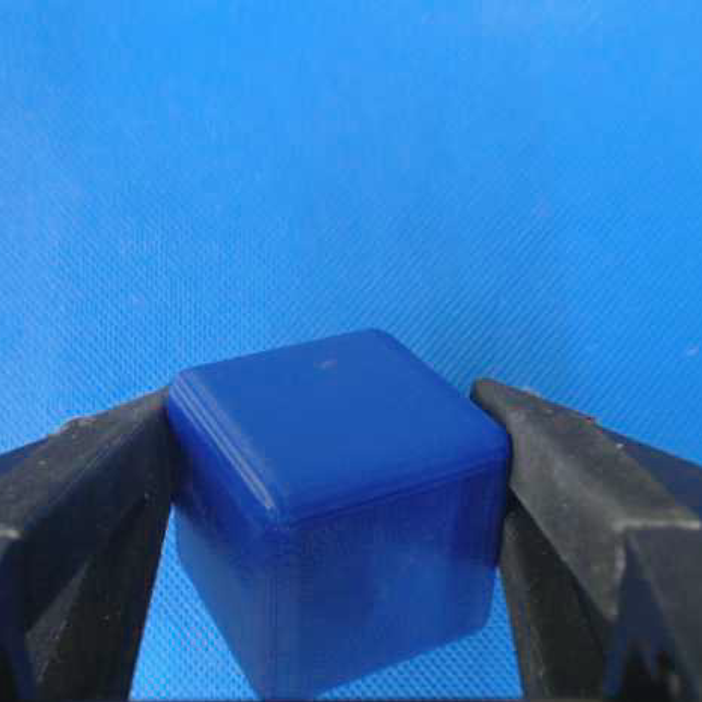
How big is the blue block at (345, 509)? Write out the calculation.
Real span ≈ 4.8 cm
Edge pixels: (310, 343), (380, 668)
Span in the image = sqrt((380 - 310)^2 + (668 - 343)^2) = 332 px
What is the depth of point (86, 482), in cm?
11.1
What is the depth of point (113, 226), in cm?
22.8
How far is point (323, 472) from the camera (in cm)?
11.9
